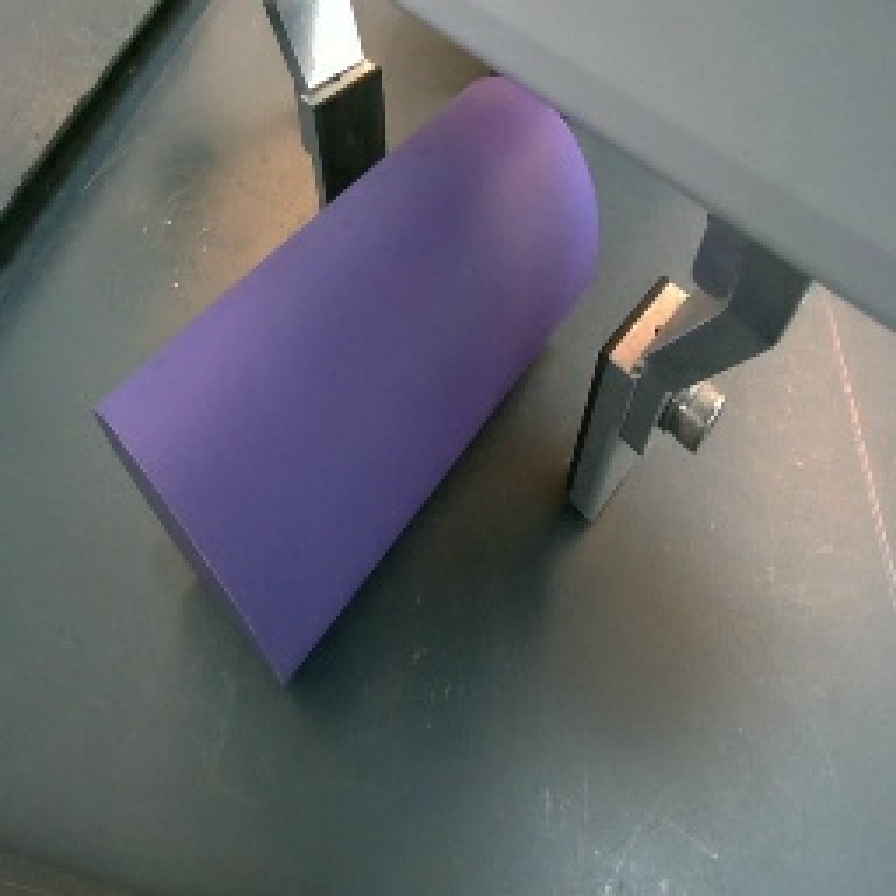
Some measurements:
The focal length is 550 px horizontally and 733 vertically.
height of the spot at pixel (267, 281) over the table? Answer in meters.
It's 0.03 metres up.
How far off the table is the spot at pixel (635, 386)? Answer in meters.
It's 0.03 metres up.
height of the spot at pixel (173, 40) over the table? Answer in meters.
Its height is 0.00 metres.
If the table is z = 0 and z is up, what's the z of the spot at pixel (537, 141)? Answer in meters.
Its height is 0.03 metres.
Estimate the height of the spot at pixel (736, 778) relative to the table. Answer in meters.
It's 0.00 metres up.
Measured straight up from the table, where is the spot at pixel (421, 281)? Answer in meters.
Its height is 0.03 metres.
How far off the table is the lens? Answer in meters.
The camera is at 0.11 metres.
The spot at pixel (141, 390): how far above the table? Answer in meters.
Its height is 0.03 metres.
